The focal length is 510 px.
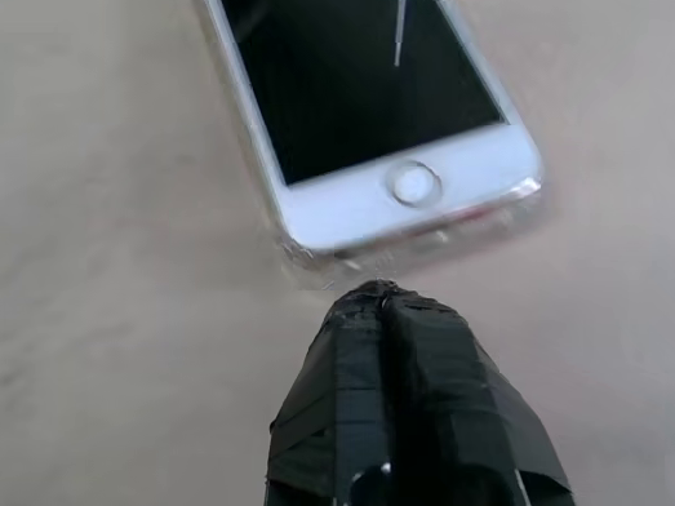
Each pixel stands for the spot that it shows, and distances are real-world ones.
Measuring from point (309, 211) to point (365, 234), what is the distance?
0.012 meters

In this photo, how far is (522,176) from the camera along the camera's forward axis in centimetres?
10.9

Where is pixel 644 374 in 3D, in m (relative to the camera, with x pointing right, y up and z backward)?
(0.062, -0.025, -0.103)

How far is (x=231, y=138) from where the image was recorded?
121mm

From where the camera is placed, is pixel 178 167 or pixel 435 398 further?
pixel 178 167

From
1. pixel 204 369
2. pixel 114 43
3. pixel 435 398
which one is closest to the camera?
pixel 435 398

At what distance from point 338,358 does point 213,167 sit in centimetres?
6.7

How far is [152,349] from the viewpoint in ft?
0.337

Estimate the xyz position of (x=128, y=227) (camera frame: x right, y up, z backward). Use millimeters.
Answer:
(-47, 6, -112)

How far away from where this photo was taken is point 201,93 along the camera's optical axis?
124 mm

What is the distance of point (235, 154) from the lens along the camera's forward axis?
0.119m

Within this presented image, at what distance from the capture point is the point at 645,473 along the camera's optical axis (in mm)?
96

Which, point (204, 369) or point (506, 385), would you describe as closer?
point (506, 385)

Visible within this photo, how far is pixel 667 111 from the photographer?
124mm

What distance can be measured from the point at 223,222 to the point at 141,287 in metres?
0.023

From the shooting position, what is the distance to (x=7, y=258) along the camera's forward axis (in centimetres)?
11.0

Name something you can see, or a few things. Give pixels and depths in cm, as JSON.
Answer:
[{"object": "round home button", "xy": [413, 182], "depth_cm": 10.8}]
